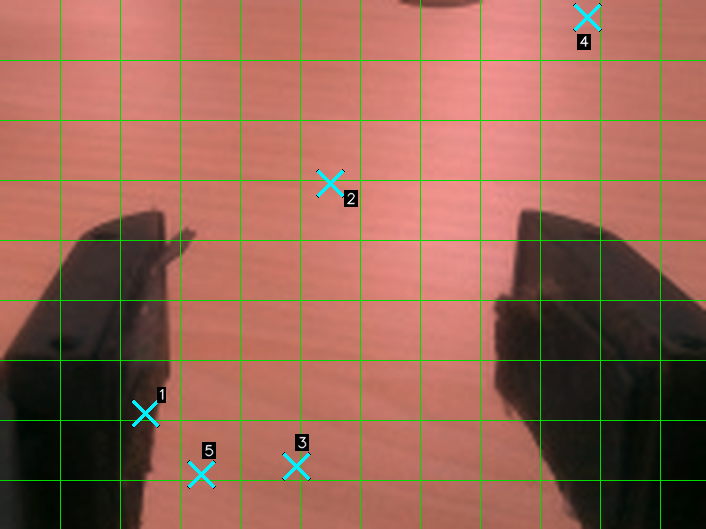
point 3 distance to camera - 176 mm
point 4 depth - 369 mm
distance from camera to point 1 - 86 mm
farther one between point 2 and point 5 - point 2
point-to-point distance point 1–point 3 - 94 mm
